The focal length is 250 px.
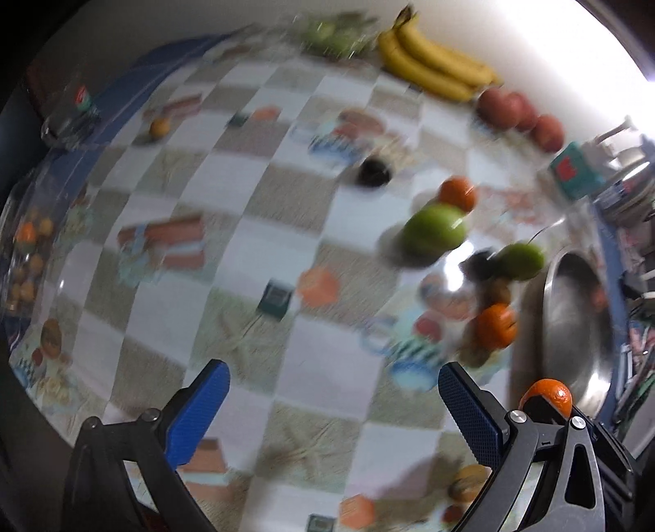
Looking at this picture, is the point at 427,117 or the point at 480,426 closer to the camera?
the point at 480,426

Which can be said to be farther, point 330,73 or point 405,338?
point 330,73

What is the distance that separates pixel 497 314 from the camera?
0.168 metres

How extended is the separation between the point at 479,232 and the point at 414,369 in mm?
151

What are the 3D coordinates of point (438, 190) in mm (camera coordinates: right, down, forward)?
(106, -97, 221)

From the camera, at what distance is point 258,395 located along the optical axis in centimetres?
15.6

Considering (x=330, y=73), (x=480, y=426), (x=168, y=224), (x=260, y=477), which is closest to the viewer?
(x=480, y=426)

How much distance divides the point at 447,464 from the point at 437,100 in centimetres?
43.8

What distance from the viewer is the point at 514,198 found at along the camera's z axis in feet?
0.786

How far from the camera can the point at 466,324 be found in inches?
7.46

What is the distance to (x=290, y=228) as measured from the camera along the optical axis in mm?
190

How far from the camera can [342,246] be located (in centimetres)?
19.2

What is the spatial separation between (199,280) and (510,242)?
302 mm

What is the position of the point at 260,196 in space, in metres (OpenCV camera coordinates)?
(-0.060, -0.076, 0.194)

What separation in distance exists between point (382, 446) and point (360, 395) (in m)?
0.045

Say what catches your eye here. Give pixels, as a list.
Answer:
- held orange (550, 393)
- steel plate (573, 319)

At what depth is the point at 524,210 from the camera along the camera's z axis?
237 millimetres

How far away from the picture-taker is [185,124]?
20.7 centimetres
